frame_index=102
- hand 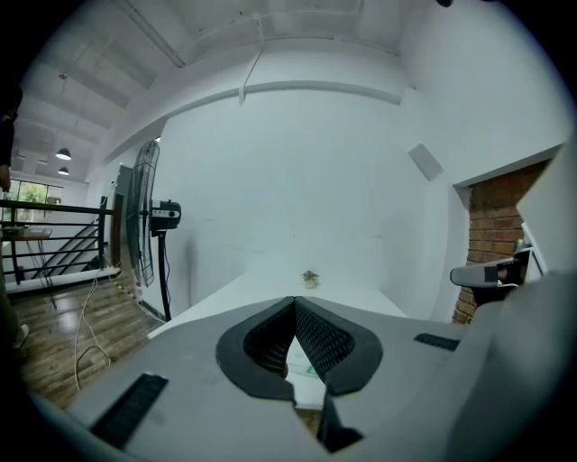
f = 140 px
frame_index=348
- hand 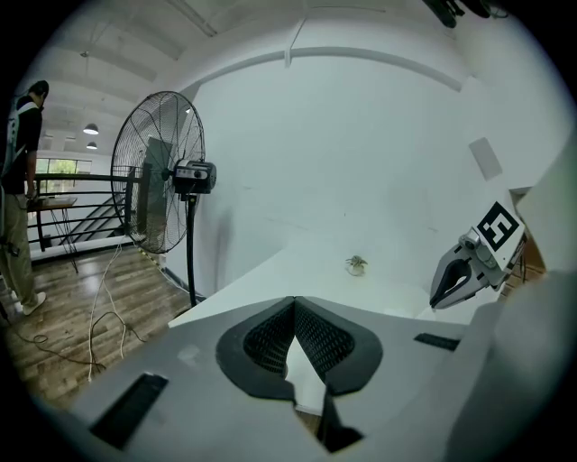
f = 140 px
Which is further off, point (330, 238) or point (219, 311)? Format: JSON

{"answer": "point (330, 238)"}

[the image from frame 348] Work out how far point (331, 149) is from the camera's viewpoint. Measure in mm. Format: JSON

{"answer_mm": 589}

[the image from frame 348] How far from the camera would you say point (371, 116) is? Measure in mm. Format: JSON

{"answer_mm": 504}

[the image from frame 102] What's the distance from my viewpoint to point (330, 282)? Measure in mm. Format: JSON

{"answer_mm": 690}

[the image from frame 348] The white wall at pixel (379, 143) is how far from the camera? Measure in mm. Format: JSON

{"answer_mm": 516}

